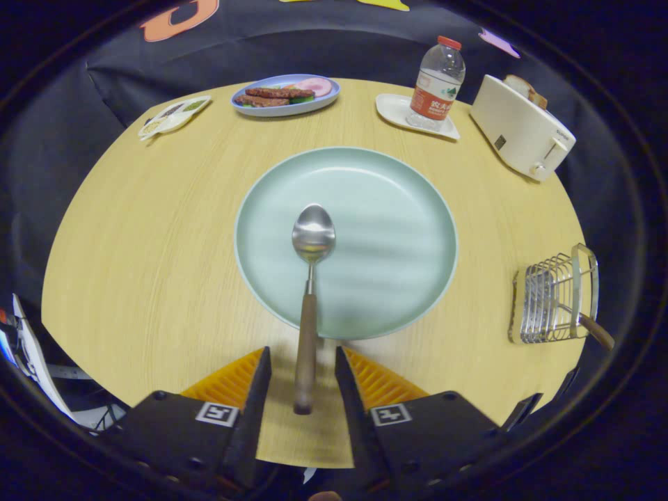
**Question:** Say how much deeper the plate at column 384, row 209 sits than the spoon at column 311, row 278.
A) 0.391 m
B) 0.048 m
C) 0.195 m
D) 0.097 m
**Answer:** B

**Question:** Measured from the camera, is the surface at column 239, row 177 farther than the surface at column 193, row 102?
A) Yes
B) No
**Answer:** B

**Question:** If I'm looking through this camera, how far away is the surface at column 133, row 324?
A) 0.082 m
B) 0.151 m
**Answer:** B

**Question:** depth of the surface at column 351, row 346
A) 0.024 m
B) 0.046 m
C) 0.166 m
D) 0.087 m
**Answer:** C

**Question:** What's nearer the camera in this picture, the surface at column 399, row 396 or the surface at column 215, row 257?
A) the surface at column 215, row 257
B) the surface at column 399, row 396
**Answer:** B

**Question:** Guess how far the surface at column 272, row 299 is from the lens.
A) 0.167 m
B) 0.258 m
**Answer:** A

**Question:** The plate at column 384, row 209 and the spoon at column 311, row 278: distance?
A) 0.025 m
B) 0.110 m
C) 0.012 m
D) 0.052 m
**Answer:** B

